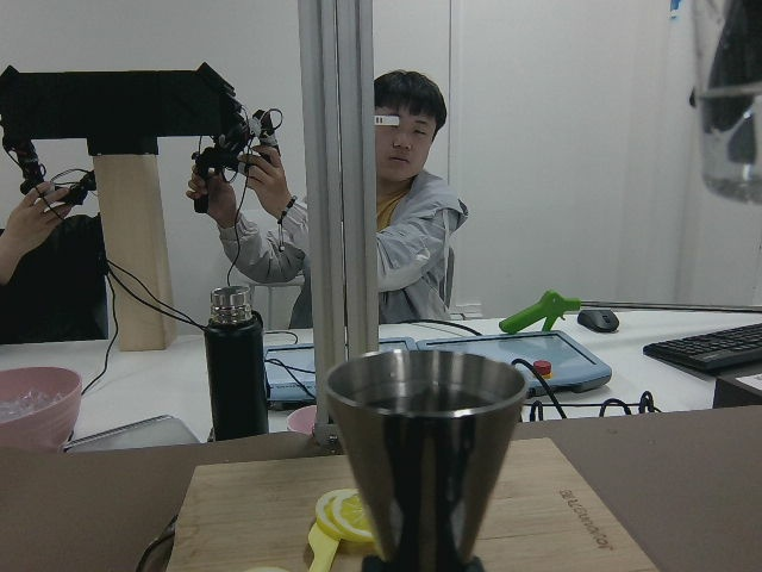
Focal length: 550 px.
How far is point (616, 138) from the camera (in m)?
2.51
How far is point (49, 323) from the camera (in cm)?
139.1
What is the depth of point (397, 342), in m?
1.05
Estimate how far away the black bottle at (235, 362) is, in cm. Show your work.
Physical span: about 6.8 cm
Edge pixels: (207, 364), (263, 361)
Span in pixels = sqrt((263 - 207)^2 + (364 - 361)^2) = 56 px
Depth = focal length * physical span / span in pixels = 550 * 6.8 / 56 = 66.8 cm
